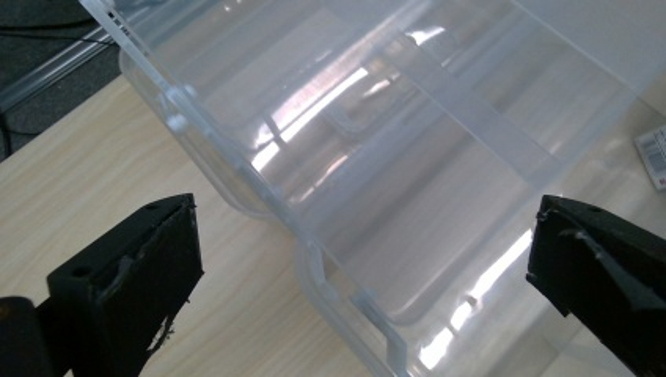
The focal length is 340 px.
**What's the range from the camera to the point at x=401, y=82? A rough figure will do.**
31 cm from the camera.

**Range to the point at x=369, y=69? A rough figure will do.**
Close to 32 cm.

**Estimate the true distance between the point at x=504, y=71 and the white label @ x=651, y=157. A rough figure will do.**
Best guess: 14 cm.

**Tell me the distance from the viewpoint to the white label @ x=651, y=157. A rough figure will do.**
It's 29 cm away.

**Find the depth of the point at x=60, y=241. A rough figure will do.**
28 cm from the camera.

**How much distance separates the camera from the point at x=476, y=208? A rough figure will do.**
28 cm, roughly.

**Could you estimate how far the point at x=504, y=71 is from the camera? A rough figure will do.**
Roughly 31 cm from the viewpoint.

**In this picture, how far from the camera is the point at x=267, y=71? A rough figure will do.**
Approximately 32 cm.

